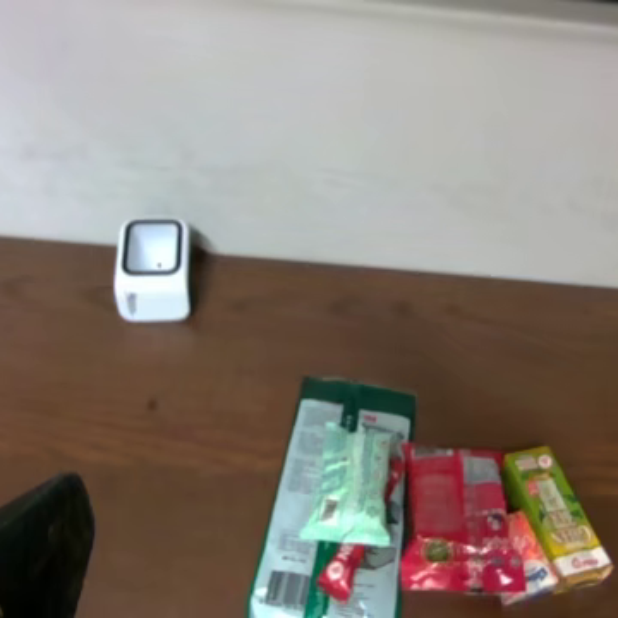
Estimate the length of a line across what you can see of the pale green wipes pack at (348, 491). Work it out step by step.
Real size ≈ 11.2 cm
Edges: (344, 541), (354, 432)
Size in the image = sqrt((354 - 344)^2 + (541 - 432)^2) = 109 px
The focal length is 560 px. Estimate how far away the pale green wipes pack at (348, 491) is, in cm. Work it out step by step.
Depth = focal length * real size / size in the image = 560 * 11.2 / 109 = 57.5 cm
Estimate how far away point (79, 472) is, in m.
0.58
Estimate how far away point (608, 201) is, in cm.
75.3
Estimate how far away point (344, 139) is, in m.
0.70
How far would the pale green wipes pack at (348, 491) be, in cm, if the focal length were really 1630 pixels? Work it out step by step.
Depth = focal length * real size / size in the image = 1630 * 11.2 / 109 = 167.5 cm
